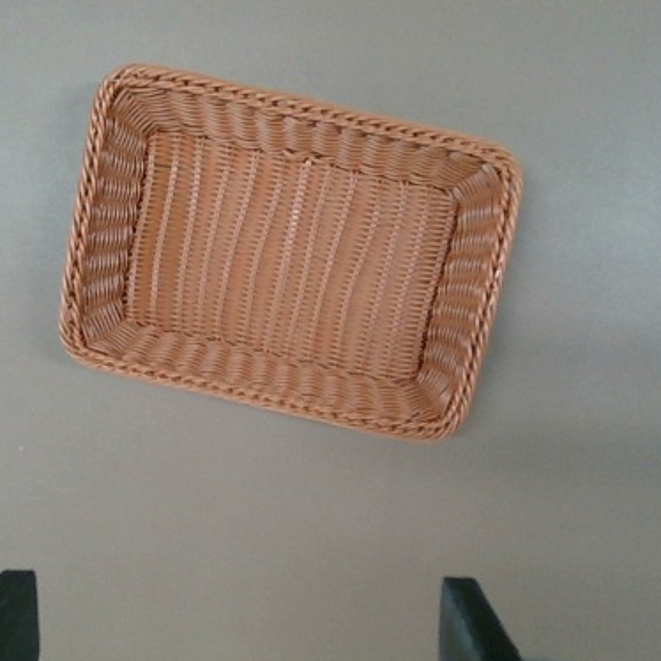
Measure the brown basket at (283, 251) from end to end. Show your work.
Actual span ≈ 34.4 cm
Edges: (78, 204), (496, 302)
Apparent span = √((496 - 78)² + (302 - 204)²) = 429 px
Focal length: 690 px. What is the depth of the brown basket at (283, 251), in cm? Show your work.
Depth = focal length · actual span / apparent span = 690 · 34.4 / 429 = 55.3 cm
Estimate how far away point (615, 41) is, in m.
0.571
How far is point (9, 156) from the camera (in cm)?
60.2
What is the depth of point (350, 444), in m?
0.629
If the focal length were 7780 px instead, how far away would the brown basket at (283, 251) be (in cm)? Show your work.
Depth = focal length · actual span / apparent span = 7780 · 34.4 / 429 = 623.9 cm
